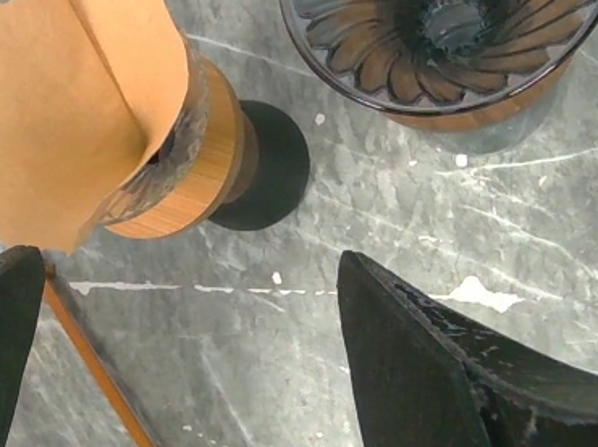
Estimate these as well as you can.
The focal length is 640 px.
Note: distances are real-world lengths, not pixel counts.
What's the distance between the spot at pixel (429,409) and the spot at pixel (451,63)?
~18.3 centimeters.

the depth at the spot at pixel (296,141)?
~42.6 centimeters.

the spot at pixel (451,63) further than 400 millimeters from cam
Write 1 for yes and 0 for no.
0

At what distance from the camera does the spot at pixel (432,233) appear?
~40.9 centimeters.

